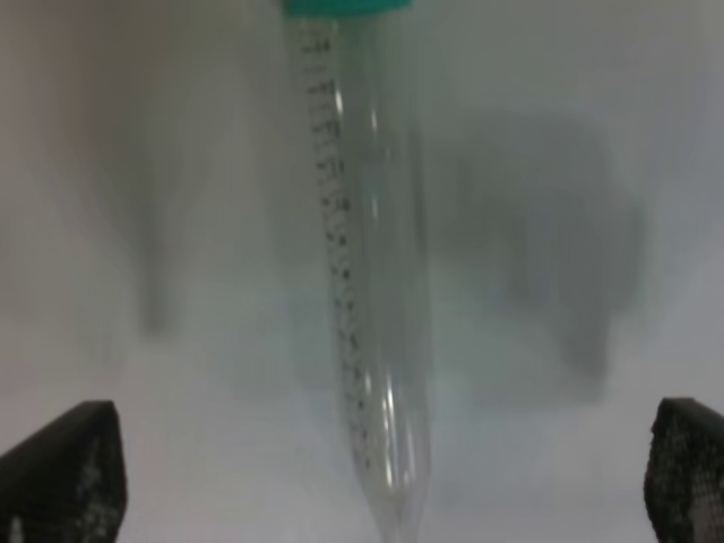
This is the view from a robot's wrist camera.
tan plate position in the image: Not in frame.
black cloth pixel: No black cloth in this image.
the surface at (147, 293) distance from viewpoint: 149mm.
3D dist the surface at (615, 508) to the surface at (372, 330): 71mm.
